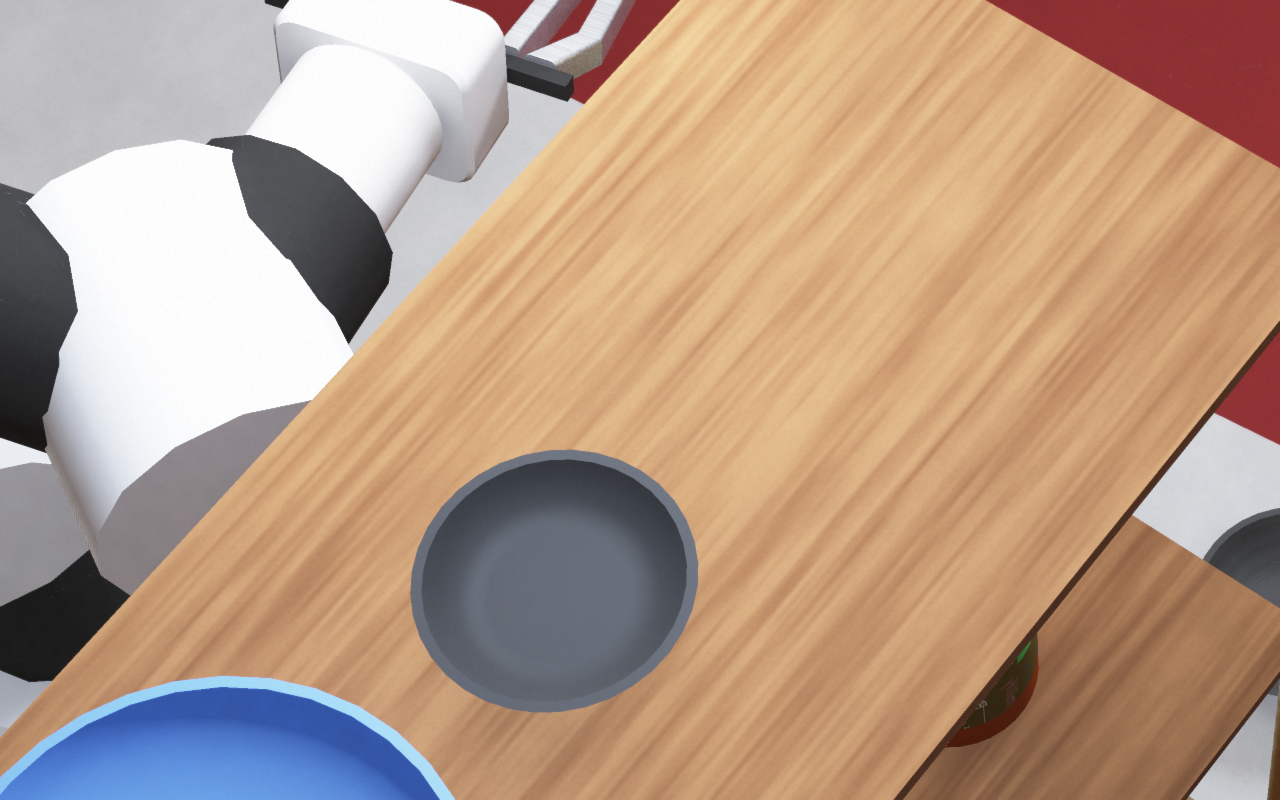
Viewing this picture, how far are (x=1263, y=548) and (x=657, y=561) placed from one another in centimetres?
63.0

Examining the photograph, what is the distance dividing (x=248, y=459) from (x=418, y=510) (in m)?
0.126

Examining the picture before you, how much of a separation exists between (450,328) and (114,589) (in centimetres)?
55.7

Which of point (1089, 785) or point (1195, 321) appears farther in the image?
point (1089, 785)

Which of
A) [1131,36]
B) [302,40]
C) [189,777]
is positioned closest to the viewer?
[189,777]

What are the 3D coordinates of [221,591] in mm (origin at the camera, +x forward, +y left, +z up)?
(883, 112, -51)

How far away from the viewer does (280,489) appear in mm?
896

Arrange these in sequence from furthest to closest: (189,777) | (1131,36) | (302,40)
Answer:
(1131,36) > (302,40) > (189,777)

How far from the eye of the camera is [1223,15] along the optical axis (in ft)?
7.789

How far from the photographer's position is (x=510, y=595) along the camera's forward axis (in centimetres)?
86.7

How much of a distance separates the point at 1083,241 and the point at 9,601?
1.957 ft

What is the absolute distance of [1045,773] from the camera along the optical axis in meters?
1.114

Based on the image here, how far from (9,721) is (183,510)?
47.0 cm

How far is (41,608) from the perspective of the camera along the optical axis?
1.392 meters

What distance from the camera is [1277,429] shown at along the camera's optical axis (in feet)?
7.248

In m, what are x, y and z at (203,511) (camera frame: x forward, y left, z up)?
(1.010, 0.134, -0.034)

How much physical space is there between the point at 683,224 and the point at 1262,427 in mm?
1355

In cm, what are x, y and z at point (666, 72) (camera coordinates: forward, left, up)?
(94.6, -0.8, 9.4)

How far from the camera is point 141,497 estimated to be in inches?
38.91

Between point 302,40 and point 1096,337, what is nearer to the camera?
point 1096,337

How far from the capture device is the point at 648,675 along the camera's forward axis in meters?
0.856

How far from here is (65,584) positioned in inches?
54.72
